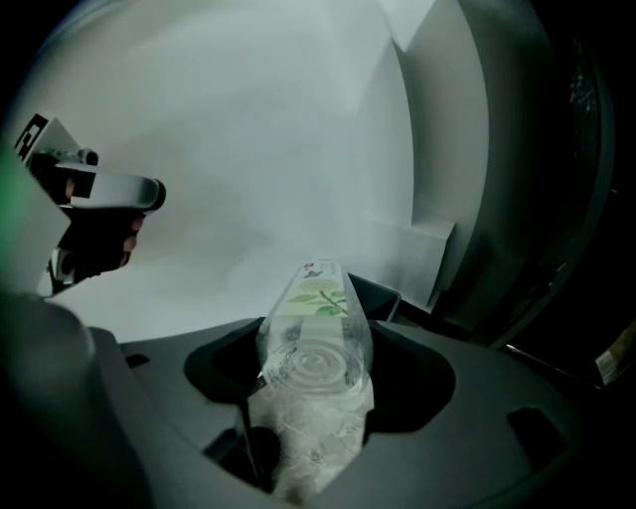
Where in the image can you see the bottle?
[313,339]

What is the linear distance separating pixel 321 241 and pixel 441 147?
0.395 metres

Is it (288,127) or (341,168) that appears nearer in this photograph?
(288,127)

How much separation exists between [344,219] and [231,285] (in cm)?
33.2

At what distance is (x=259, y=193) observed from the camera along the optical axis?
0.264 meters

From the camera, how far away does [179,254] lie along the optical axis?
20.6 centimetres

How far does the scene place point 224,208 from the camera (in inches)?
9.18

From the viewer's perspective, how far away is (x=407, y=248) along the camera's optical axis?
1.306 ft

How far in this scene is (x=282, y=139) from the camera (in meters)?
0.251

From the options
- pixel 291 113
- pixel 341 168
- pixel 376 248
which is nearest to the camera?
pixel 291 113

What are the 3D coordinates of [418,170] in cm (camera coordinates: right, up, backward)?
(26.2, 20.7, -31.9)

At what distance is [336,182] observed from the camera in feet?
1.186

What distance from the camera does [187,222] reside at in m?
0.201

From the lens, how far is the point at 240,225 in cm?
26.1

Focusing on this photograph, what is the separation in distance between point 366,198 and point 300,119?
28.5 centimetres

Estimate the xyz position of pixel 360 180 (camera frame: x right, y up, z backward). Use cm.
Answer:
(12.4, 20.5, -40.9)

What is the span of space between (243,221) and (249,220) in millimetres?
12

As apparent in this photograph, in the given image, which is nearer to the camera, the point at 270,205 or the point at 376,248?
the point at 270,205
